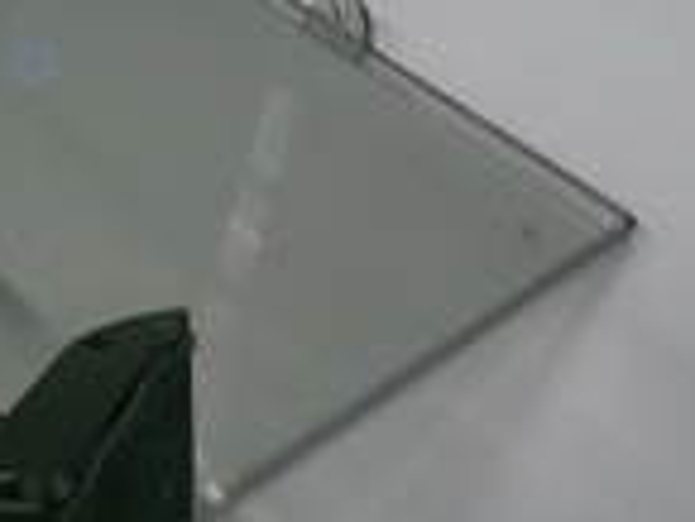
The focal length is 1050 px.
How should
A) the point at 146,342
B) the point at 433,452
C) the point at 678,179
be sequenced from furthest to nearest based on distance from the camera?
the point at 678,179
the point at 433,452
the point at 146,342

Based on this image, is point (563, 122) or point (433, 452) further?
point (563, 122)

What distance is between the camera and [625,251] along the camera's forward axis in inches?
8.30

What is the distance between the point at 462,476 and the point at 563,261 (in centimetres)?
5.2

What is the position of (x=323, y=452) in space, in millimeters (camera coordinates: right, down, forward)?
(-4, 36, 193)

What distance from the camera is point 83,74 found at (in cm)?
26.3

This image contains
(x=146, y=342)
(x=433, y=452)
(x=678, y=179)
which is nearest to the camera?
(x=146, y=342)

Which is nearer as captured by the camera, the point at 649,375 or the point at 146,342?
the point at 146,342

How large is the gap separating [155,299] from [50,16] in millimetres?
100

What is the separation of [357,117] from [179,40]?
0.054 meters

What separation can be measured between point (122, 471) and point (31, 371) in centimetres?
14.2

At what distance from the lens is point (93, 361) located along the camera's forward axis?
0.298ft

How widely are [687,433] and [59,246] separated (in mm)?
137

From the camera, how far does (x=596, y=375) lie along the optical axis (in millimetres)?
195

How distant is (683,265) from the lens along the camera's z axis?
0.207 m

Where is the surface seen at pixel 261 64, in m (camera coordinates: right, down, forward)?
(-0.021, -0.048, 0.257)

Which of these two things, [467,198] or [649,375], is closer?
[649,375]

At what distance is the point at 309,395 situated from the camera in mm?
201

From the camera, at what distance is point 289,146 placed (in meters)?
0.240

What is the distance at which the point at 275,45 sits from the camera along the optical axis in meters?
0.260

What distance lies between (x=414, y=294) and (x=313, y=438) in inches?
1.46

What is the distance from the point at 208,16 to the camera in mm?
270

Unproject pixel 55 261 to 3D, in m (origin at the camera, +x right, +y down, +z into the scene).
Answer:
(-0.063, 0.000, 0.229)
